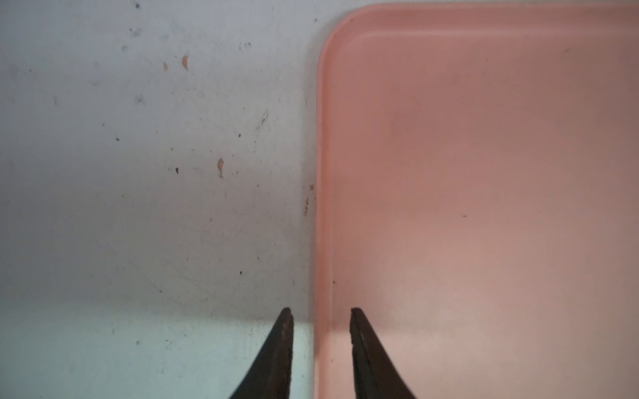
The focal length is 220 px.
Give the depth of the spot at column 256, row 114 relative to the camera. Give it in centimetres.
13.3
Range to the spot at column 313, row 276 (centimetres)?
13.0
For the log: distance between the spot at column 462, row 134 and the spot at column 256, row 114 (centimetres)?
11.9
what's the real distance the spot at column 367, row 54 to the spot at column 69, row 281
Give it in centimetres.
21.7
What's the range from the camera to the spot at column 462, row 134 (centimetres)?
12.6
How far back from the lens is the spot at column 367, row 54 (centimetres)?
12.8
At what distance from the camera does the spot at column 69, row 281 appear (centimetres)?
13.5
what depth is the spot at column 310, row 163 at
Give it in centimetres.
13.1
